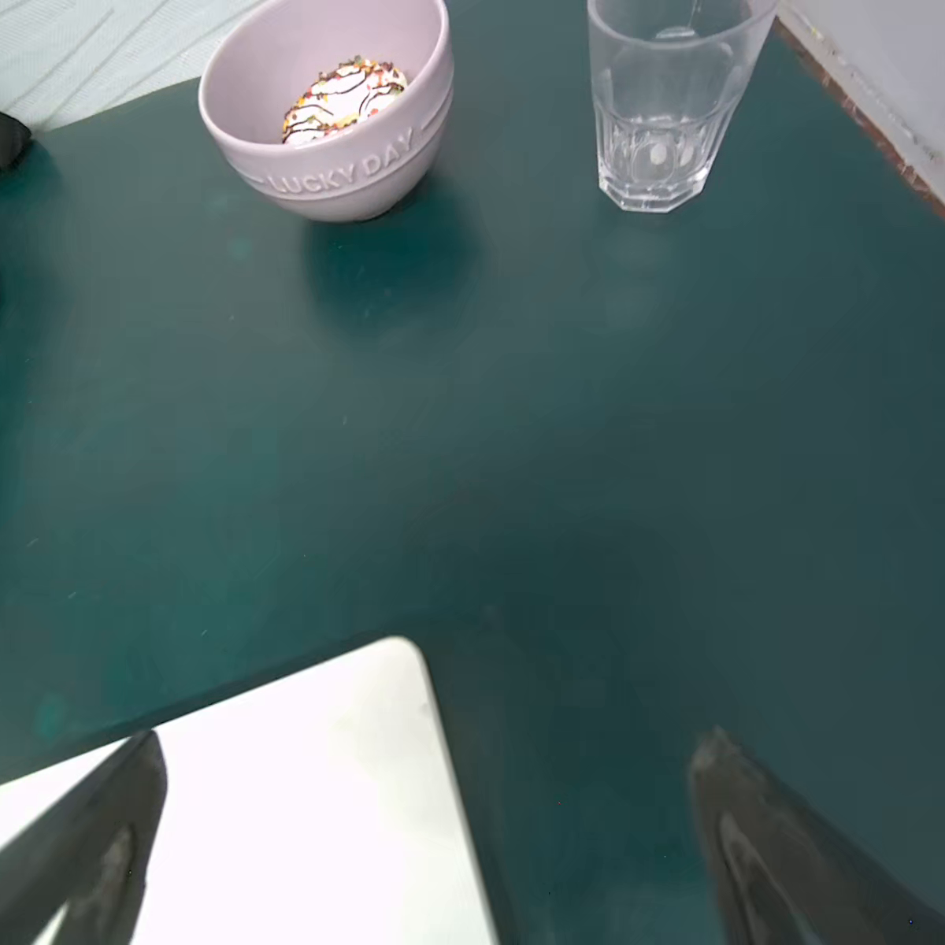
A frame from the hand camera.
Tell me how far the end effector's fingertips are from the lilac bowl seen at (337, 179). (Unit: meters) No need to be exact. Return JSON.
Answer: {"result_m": 0.22}
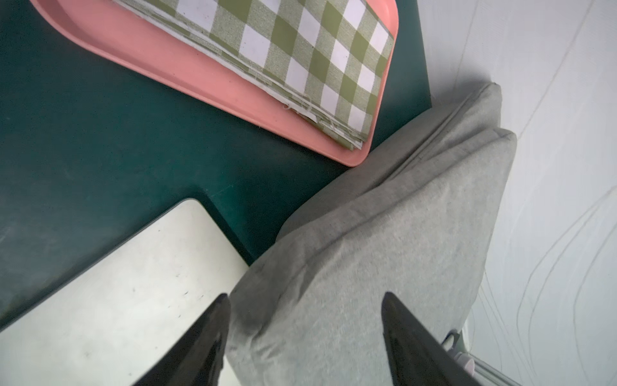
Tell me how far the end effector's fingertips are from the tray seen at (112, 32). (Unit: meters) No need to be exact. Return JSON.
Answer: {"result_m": 0.20}
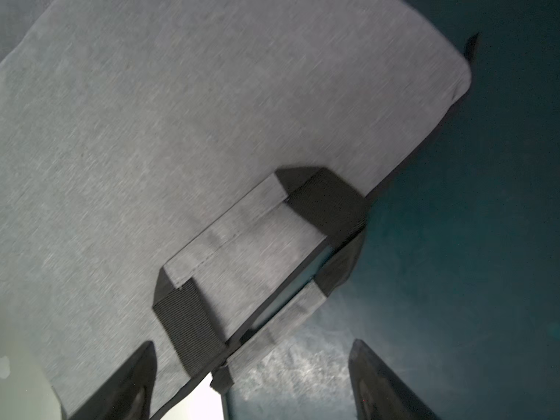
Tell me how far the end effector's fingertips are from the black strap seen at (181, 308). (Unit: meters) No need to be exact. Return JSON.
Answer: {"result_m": 0.10}
